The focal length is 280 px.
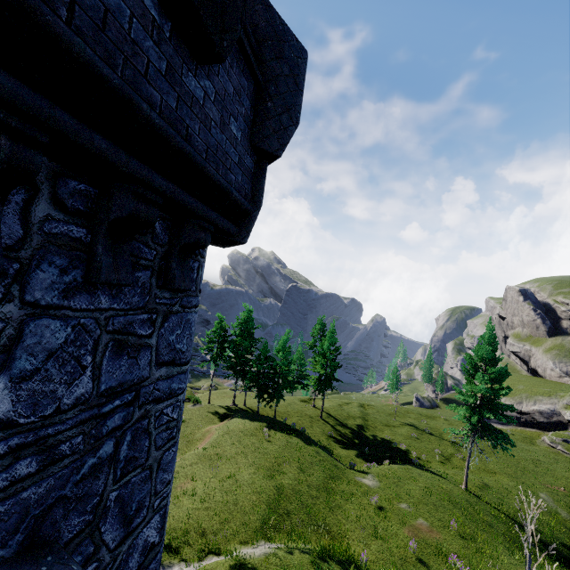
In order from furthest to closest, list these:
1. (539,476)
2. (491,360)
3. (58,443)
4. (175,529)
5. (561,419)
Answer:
(561,419) → (539,476) → (491,360) → (175,529) → (58,443)

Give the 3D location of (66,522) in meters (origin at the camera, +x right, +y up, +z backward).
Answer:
(-1.90, -2.06, -2.47)

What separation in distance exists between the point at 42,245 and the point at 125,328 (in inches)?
43.6

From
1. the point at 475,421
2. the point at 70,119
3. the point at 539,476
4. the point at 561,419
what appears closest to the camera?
the point at 70,119

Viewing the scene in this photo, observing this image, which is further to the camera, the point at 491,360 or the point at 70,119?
the point at 491,360

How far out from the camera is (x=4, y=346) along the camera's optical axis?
1856 mm

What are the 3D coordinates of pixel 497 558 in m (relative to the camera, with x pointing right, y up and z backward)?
(12.83, -16.55, -17.22)

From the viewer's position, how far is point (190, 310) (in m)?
3.97

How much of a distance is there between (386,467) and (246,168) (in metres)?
31.0

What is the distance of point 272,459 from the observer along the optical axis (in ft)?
77.4

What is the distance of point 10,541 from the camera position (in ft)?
6.71

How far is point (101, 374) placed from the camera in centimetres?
264

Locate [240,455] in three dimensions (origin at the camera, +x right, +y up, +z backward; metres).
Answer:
(-3.73, -14.14, -23.62)

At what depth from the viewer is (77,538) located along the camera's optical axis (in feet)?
8.57

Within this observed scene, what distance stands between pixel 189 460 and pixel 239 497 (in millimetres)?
6342

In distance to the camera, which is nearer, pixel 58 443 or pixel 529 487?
pixel 58 443

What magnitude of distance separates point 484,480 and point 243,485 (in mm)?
25521

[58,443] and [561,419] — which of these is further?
[561,419]

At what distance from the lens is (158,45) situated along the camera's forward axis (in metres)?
2.16

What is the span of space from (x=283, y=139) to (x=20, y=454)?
4473mm

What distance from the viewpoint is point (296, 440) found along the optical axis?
27359 millimetres

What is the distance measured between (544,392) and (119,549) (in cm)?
6445

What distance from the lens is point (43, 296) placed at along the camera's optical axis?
2.05 m
